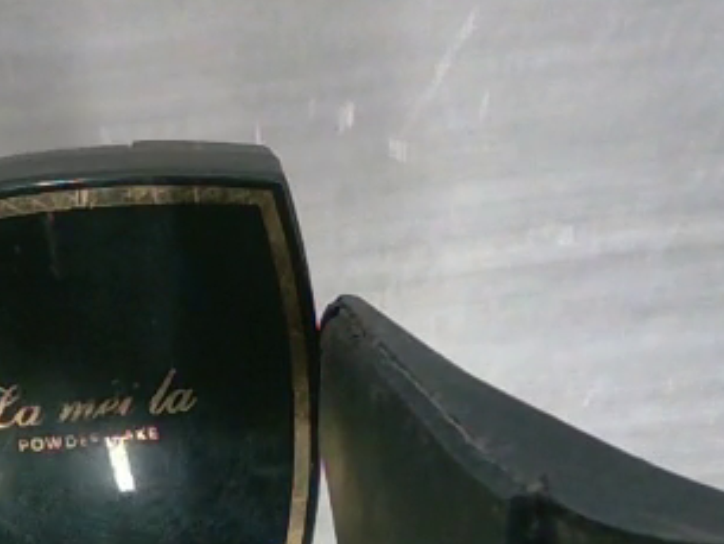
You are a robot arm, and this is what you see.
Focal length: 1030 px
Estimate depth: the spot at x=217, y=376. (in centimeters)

~13.8 cm

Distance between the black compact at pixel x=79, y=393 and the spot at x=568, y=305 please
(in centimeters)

~20.2 cm

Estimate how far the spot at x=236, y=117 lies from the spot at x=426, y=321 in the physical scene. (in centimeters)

~7.9 cm

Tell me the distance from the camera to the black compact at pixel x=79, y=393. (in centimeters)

~13.4 cm

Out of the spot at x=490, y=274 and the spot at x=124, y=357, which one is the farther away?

the spot at x=490, y=274

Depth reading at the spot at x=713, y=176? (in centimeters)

~32.0 cm

